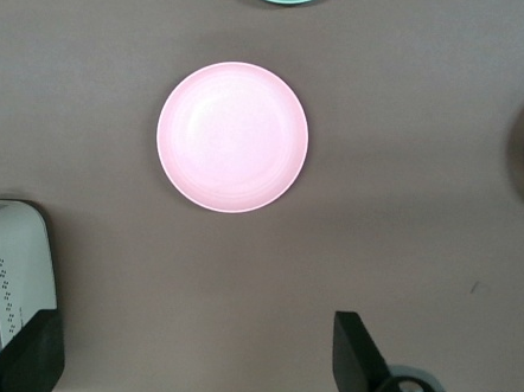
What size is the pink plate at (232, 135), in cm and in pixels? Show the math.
Physical size ≈ 20.3 cm
Edge pixels: (157, 137), (308, 137)
Size in pixels = 308 - 157 = 151 px
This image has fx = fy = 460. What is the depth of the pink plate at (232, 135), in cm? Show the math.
Distance = focal length × physical size / size in pixels = 460 × 20.3 / 151 = 61.8 cm
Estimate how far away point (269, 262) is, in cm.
65.4
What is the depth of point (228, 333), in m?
0.668
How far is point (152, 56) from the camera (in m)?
0.617
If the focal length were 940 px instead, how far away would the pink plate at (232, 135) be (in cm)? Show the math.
Distance = focal length × physical size / size in pixels = 940 × 20.3 / 151 = 126.4 cm
